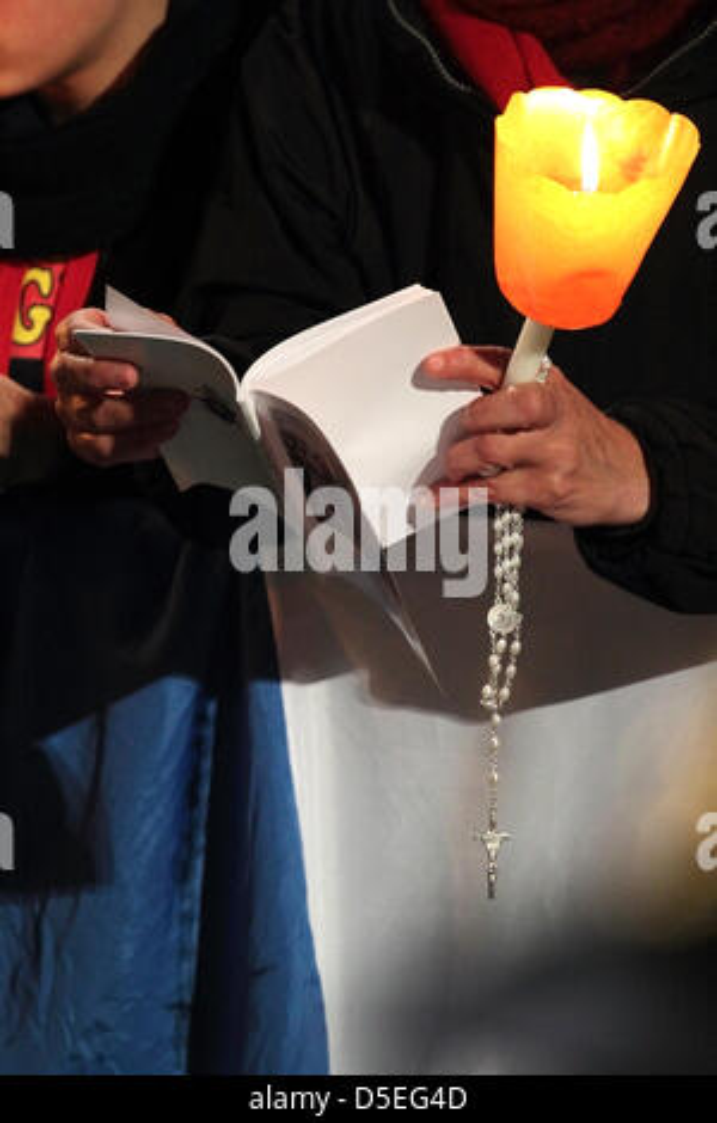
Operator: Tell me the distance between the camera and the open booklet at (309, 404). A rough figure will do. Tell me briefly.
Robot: Roughly 126 centimetres.
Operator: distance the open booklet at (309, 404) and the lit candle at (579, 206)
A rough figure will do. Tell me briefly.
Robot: Estimated: 16 centimetres.
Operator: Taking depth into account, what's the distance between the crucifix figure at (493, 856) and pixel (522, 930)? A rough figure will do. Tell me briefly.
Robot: Straight line: 9 centimetres.
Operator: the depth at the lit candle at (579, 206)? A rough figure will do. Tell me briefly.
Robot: Around 117 centimetres.
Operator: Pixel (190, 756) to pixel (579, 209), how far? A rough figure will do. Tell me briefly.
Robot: approx 44 centimetres
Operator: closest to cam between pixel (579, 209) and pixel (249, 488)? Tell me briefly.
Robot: Pixel (579, 209) sits closer.
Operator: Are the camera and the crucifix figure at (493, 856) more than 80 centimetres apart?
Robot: Yep
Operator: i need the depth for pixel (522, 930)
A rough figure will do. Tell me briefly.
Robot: Depth: 148 centimetres.
